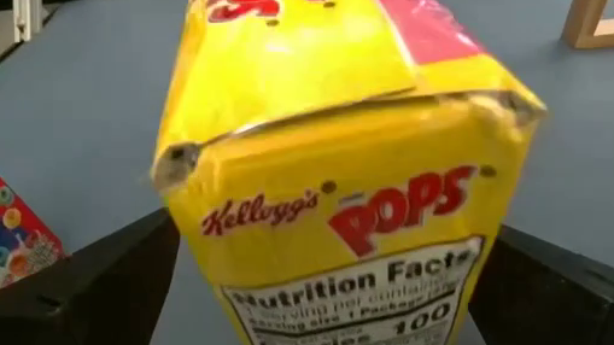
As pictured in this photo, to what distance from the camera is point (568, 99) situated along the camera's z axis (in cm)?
23.1

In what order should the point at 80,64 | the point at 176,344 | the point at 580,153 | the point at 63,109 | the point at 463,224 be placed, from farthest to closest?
the point at 80,64, the point at 63,109, the point at 580,153, the point at 176,344, the point at 463,224

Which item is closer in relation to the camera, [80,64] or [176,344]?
[176,344]

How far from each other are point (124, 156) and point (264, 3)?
0.207 metres

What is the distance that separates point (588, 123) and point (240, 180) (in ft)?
0.765

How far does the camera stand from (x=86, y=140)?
0.252m

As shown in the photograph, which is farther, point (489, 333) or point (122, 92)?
point (122, 92)

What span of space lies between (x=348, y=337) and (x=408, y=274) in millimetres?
19

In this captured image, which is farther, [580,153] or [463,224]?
[580,153]

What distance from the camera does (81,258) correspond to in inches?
2.86

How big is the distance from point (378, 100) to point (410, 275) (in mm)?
31

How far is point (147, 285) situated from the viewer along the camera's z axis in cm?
8.6

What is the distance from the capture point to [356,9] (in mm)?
56

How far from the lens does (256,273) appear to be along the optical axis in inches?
2.19

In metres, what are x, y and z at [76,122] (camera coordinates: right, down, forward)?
(-0.164, -0.036, 0.268)

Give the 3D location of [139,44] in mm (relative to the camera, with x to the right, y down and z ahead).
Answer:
(-155, -118, 349)

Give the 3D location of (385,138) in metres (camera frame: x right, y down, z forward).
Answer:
(0.009, -0.004, 0.045)

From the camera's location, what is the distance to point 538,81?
24.6 cm

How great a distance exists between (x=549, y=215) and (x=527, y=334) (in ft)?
0.388

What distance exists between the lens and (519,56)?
0.268 metres

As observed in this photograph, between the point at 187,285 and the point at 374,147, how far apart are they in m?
0.149

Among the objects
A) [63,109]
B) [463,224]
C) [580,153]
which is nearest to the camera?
[463,224]

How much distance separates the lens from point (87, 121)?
26.8 centimetres
